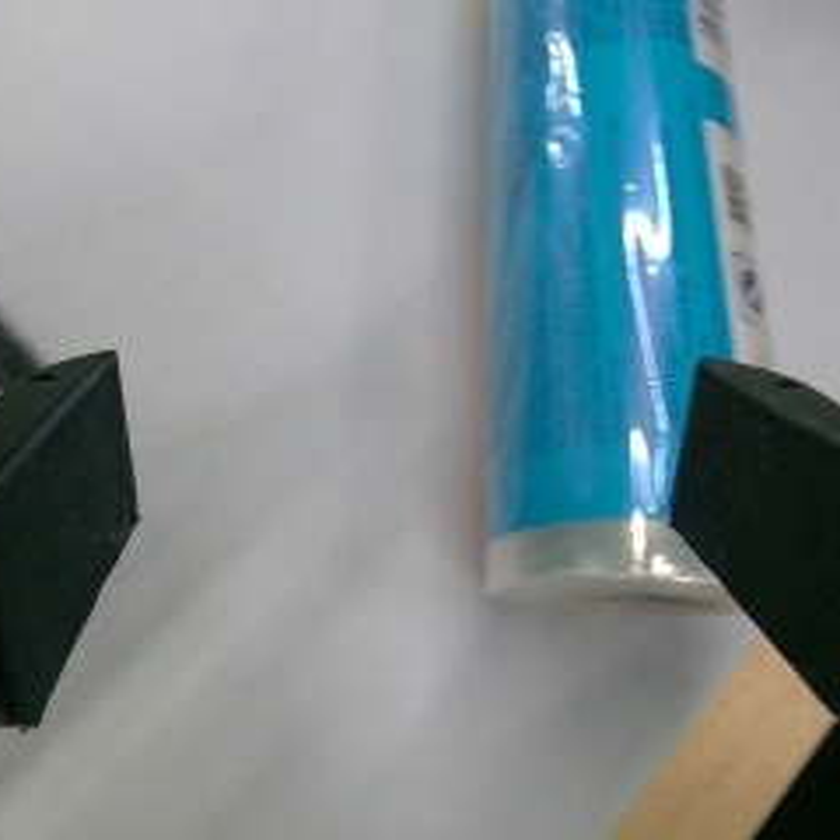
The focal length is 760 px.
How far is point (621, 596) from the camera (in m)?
0.143
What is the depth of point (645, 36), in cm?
17.0
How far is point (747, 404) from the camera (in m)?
0.089
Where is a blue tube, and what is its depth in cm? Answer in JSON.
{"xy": [614, 299], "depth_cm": 15.2}
